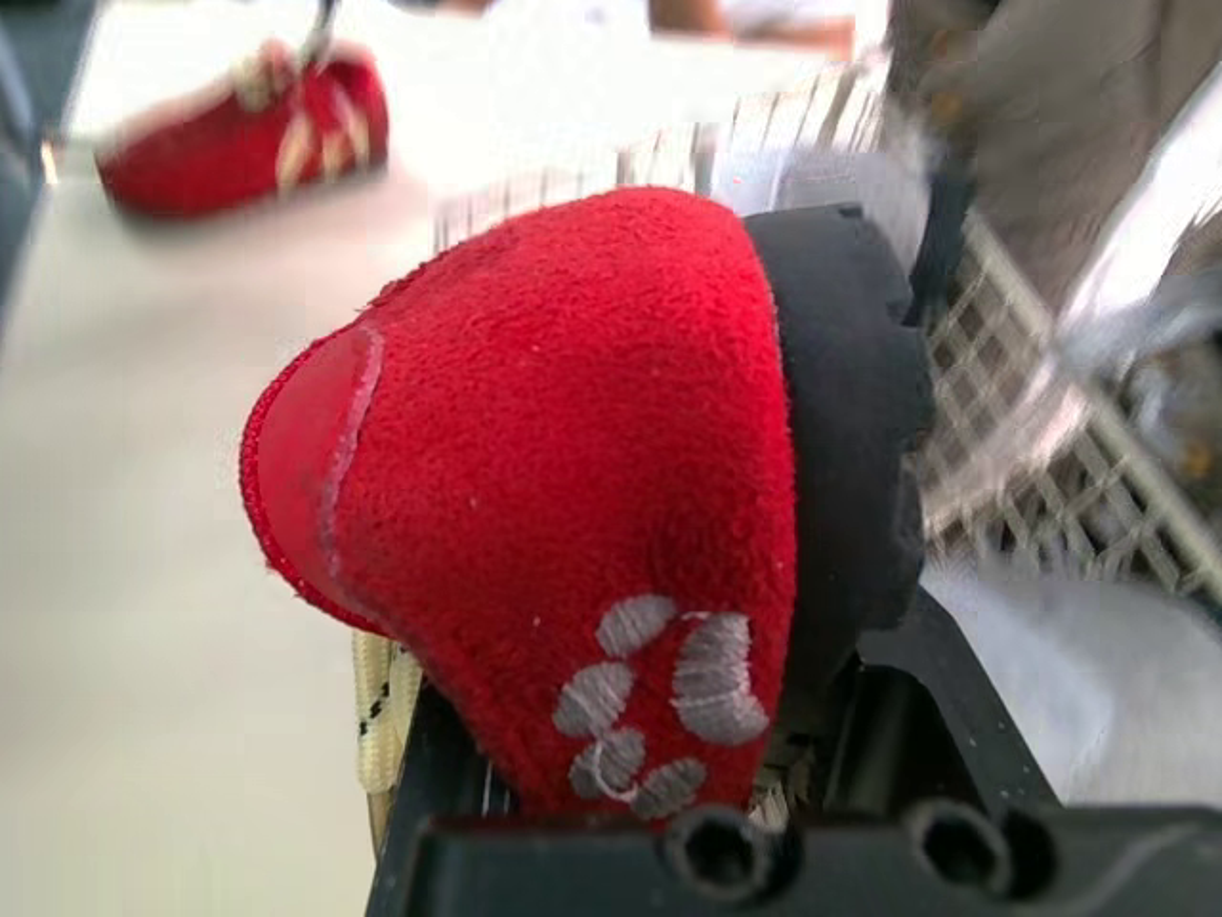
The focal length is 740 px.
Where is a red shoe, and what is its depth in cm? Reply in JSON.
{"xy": [281, 125], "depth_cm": 40.0}
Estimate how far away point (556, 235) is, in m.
0.06
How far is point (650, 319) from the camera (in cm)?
5.4
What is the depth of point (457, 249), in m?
0.07
